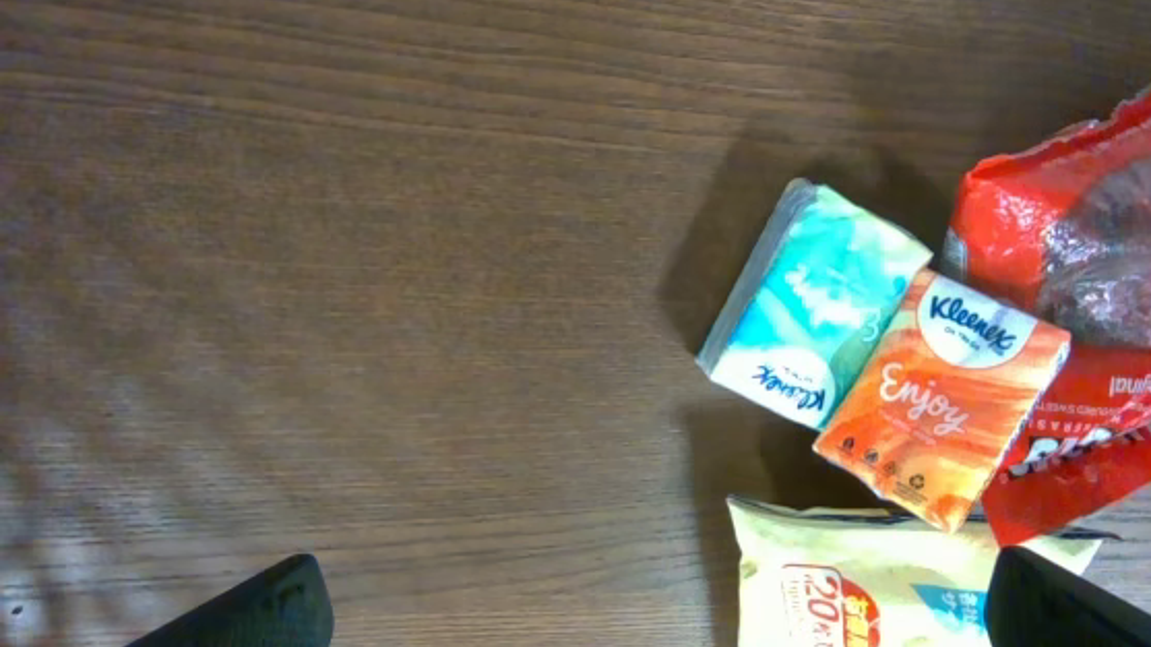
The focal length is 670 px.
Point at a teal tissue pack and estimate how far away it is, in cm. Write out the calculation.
Pixel: (837, 259)
Opposite edges: (758, 401), (864, 212)
Apparent size = √((864 − 758)² + (401 − 212)²) = 217 px
Actual size ≈ 7.3 cm
Depth = focal length × actual size / apparent size = 670 × 7.3 / 217 = 22.5 cm
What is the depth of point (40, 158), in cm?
20.2
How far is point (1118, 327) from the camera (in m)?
0.236
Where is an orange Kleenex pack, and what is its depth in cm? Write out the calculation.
Pixel: (924, 424)
Opposite edges: (883, 495), (999, 304)
Apparent size = √((999 − 883)² + (495 − 304)²) = 223 px
Actual size ≈ 7.3 cm
Depth = focal length × actual size / apparent size = 670 × 7.3 / 223 = 21.9 cm
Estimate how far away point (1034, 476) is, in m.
0.240
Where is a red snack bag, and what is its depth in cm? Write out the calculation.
Pixel: (1081, 228)
Opposite edges: (1060, 132), (1118, 497)
Apparent size = √((1118 − 1060)² + (497 − 132)²) = 370 px
Actual size ≈ 13.0 cm
Depth = focal length × actual size / apparent size = 670 × 13.0 / 370 = 23.5 cm
